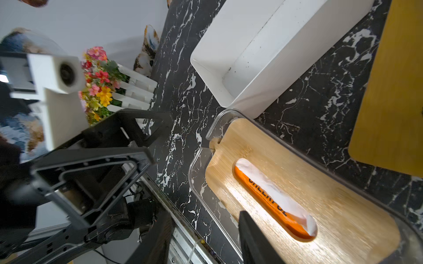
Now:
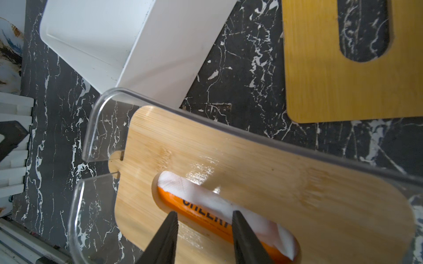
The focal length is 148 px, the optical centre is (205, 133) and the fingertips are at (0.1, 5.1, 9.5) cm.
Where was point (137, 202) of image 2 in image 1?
[221, 169]
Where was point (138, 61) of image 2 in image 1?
[249, 90]
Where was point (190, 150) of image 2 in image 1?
[264, 152]
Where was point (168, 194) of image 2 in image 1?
[240, 172]
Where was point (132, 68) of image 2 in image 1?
[241, 96]
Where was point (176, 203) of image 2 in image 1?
[244, 179]
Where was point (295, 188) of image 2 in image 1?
[324, 196]
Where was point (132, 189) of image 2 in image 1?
[220, 162]
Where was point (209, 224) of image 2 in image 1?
[261, 198]
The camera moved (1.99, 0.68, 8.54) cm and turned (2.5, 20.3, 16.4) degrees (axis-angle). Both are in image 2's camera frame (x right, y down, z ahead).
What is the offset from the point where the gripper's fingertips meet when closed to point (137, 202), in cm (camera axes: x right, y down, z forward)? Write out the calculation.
Same point in image 1: (221, 169)
Lens distortion: small
With the camera's turn undone = (221, 169) rotated by (-2.5, -20.3, -16.4) degrees = (179, 178)
Shift in x = 179 − 137 = 42 px
Pixels from centre = 179 − 205 = -26 px
Depth = (focal length × move right − pixels from centre × move ahead) / shift = (148 × 1.99 − (-26) × 8.54) / 42 = (294.52 − (-222.04)) / 42 = 516.56 / 42 = 12.3 cm
Right of the camera ≈ -5.7 cm
Down from the camera ≈ 5.3 cm
Offset = (right, down, depth) − fingertips = (-5.7, 5.3, 12.3) − (0.1, 5.1, 9.5) = (-5.8, 0.2, 2.8) cm
Between the fingers? no
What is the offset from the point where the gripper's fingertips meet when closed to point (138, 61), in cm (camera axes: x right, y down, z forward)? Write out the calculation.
Same point in image 1: (249, 90)
Lens distortion: small
With the camera's turn undone = (249, 90) rotated by (-2.5, -20.3, -16.4) degrees = (183, 95)
Shift in x = 183 − 138 = 45 px
Pixels from centre = 183 − 205 = -22 px
Depth = (focal length × move right − pixels from centre × move ahead) / shift = (148 × 1.99 − (-22) × 8.54) / 45 = (294.52 − (-187.88)) / 45 = 482.4 / 45 = 10.7 cm
Right of the camera ≈ -4.8 cm
Down from the camera ≈ -4.9 cm
Offset = (right, down, depth) − fingertips = (-4.8, -4.9, 10.7) − (0.1, 5.1, 9.5) = (-4.9, -10.0, 1.2) cm
Between the fingers? no
